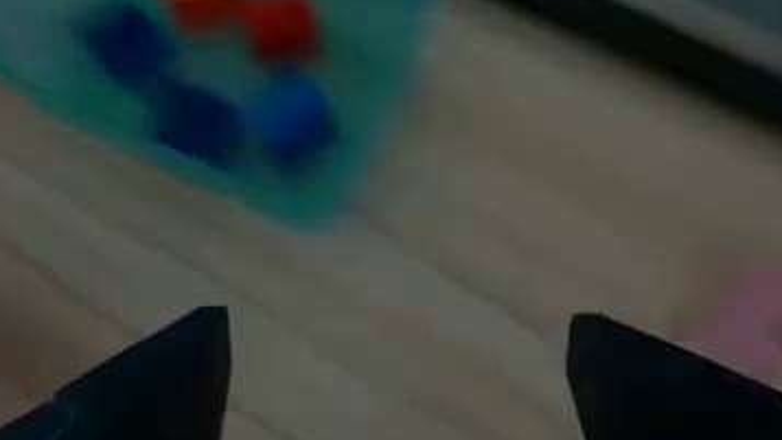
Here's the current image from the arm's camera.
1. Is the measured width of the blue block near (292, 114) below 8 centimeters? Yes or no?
Yes
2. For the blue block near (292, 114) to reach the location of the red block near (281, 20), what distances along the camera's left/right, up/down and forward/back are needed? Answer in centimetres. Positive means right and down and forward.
[-0.6, -4.5, +1.6]
